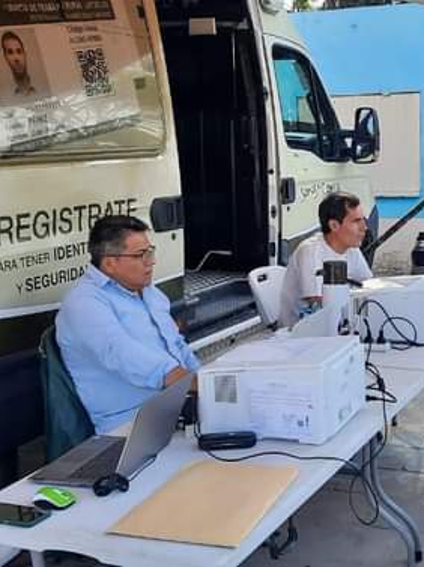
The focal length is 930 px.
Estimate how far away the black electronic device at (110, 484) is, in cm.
217.4
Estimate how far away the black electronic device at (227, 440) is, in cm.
242.6
